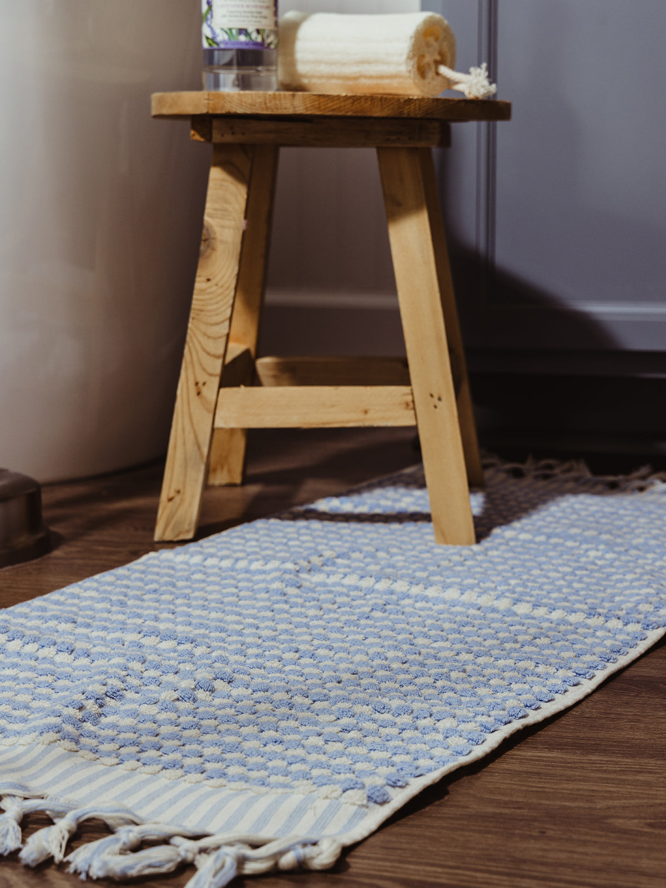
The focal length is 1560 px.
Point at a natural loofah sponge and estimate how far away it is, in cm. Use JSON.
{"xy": [365, 53], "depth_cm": 132.1}
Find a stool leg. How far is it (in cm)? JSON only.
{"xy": [425, 343], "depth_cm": 134.7}
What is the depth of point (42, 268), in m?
1.537
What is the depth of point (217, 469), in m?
1.622
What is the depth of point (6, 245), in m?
1.509
